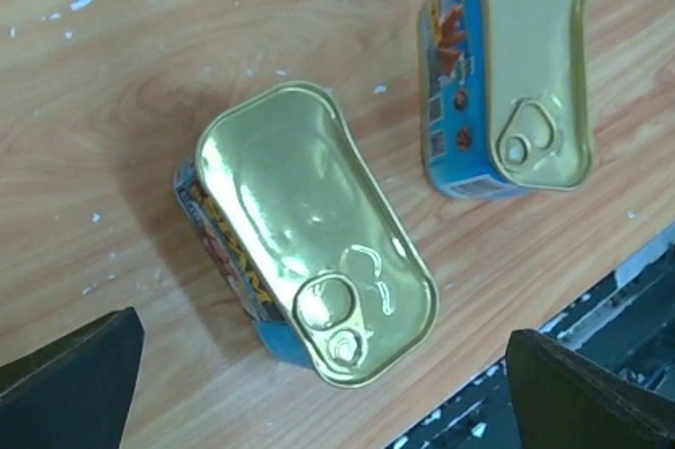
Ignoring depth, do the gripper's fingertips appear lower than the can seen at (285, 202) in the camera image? Yes.
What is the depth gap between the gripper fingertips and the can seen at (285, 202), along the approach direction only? 2.5 inches along the approach axis.
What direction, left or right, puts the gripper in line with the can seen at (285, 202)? It's left for the can seen at (285, 202).
